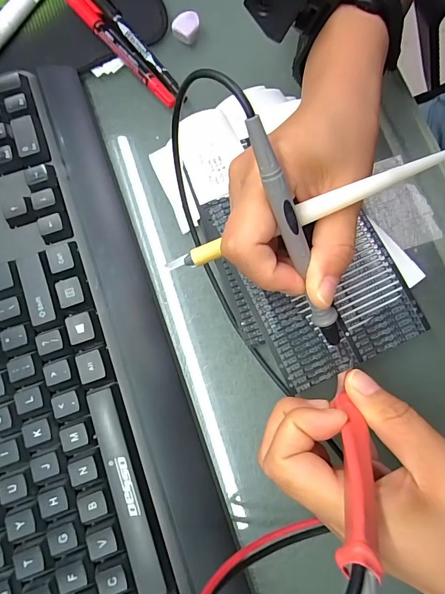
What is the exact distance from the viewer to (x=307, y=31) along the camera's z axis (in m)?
0.235

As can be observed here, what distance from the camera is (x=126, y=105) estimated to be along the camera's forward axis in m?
0.310

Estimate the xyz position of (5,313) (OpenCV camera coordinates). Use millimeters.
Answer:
(-133, 10, 243)

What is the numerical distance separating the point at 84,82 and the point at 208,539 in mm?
339

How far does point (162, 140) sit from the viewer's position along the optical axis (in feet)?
0.971

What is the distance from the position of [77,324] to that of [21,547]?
0.123 meters

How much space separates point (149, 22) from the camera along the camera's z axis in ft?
1.030

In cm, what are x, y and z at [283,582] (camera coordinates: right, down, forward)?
(3.6, 16.8, 23.1)

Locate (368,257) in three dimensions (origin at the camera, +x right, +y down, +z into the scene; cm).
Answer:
(9.2, -2.4, 24.2)

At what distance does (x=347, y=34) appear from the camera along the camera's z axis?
0.219m

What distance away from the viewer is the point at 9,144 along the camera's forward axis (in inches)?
10.81

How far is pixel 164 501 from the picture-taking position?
8.75 inches

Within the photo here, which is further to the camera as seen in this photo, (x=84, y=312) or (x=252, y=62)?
(x=252, y=62)

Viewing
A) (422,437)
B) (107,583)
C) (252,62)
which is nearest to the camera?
(422,437)

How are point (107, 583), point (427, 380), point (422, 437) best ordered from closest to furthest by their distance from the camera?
1. point (422, 437)
2. point (107, 583)
3. point (427, 380)

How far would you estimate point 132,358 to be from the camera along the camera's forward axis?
0.818 ft

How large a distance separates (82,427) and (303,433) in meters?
0.130

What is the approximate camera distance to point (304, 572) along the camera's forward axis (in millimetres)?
233

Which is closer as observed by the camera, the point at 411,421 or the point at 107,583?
the point at 411,421

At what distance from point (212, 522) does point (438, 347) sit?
0.570 ft

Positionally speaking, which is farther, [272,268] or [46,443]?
[46,443]

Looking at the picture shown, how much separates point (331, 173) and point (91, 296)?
16.0 cm

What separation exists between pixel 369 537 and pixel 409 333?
0.447 feet
